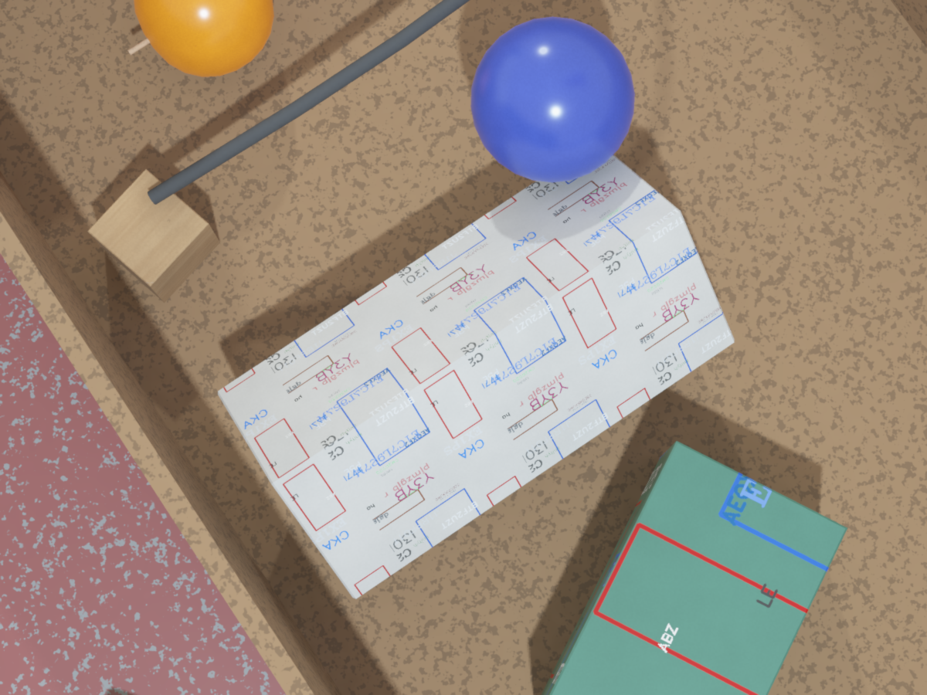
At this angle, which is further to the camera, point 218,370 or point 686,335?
point 218,370

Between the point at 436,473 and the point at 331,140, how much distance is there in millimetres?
181

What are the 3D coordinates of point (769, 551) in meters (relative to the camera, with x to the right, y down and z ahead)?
(0.123, 0.082, 0.708)

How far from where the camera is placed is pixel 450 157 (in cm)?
80.0

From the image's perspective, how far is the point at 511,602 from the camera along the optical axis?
766mm

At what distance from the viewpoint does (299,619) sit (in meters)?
0.765

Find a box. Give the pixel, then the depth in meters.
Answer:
(478, 367), 0.687 meters

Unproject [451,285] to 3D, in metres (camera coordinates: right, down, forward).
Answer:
(-0.005, -0.025, 0.714)

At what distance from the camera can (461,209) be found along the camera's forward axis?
79.6cm

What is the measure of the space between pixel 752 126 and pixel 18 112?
0.335 meters

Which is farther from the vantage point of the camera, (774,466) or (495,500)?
(774,466)

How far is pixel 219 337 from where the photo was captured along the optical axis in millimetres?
786

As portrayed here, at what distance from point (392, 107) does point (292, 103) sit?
0.071 meters

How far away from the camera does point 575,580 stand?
768 mm

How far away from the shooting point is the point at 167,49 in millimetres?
763

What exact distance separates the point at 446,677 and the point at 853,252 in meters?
0.263

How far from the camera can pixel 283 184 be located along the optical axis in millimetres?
798

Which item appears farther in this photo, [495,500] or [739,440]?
[739,440]

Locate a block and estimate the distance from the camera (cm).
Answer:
(154,237), 75.6 cm
